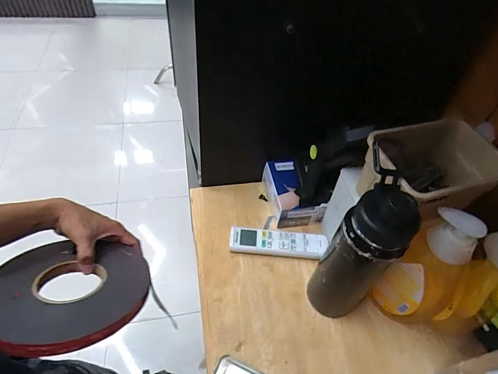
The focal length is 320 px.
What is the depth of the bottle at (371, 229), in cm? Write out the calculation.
Opposite edges: (396, 171), (327, 317)
Real size parallel to the image plane ≈ 22.3 cm
Size in pixels = sqrt((396 - 327)^2 + (317 - 171)^2) = 161 px
Depth = focal length * real size / size in pixels = 320 * 22.3 / 161 = 44.3 cm
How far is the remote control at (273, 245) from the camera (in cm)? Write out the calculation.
Opposite edges: (230, 238), (327, 247)
Real size parallel to the image plane ≈ 17.7 cm
Size in pixels = sqrt((327 - 230)^2 + (247 - 238)^2) = 97 px
Depth = focal length * real size / size in pixels = 320 * 17.7 / 97 = 58.4 cm
